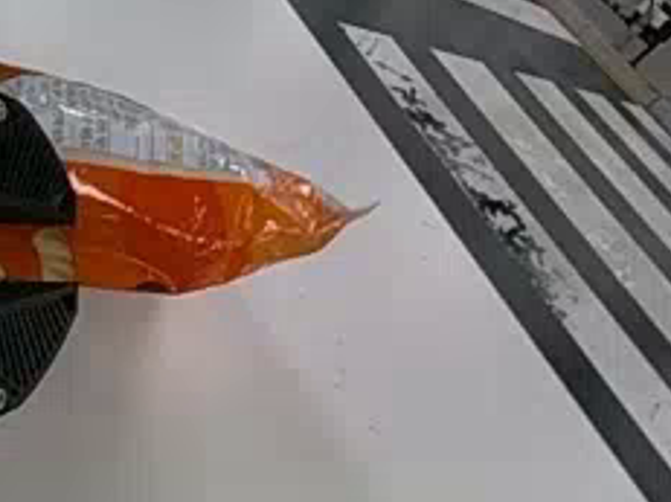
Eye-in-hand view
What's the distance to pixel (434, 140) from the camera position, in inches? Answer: Approximately 106.4 in.
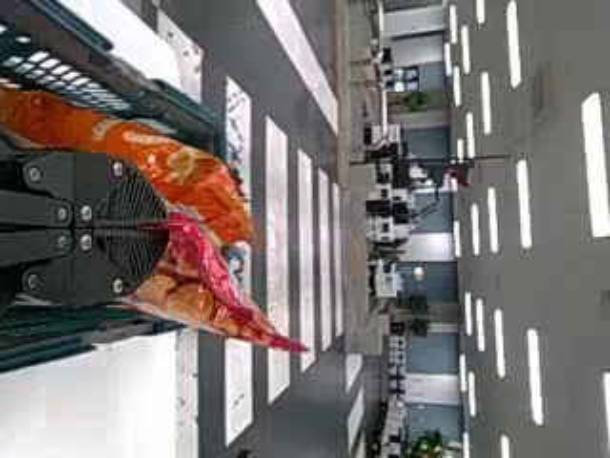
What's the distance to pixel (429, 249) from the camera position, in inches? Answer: Approximately 588.7 in.
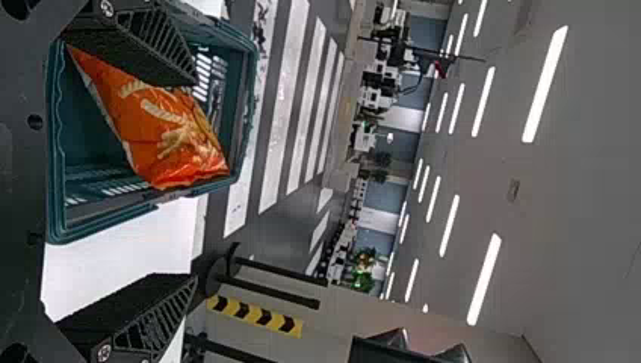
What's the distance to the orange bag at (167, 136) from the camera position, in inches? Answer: Approximately 14.0 in.
